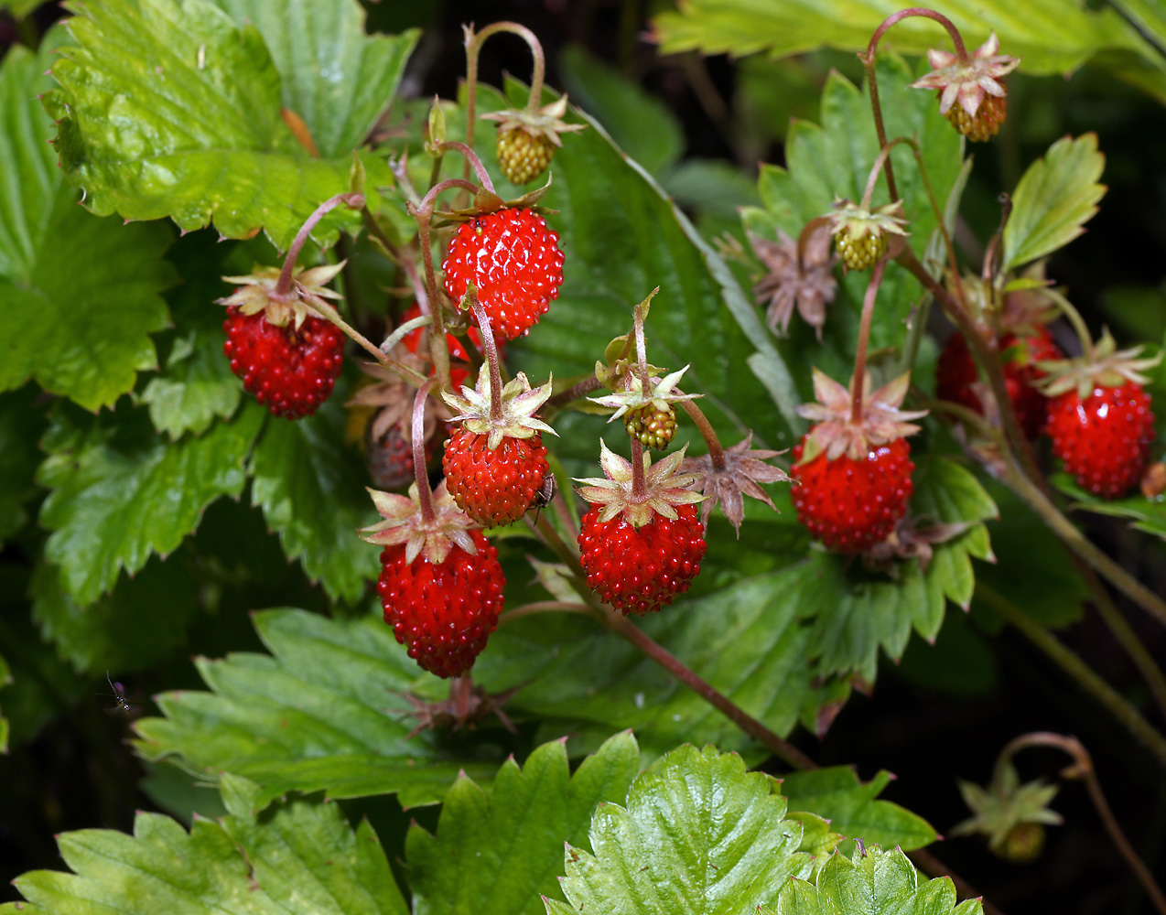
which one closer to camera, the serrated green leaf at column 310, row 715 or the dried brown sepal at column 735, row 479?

The dried brown sepal sits closer.

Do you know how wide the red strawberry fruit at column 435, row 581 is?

1.1 cm wide.

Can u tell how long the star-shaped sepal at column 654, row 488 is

Best guess, 1.1 cm.

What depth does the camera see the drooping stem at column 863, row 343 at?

Estimated at 16.6 cm.

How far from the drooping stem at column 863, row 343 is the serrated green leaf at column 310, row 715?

Somewhere around 7.5 cm.

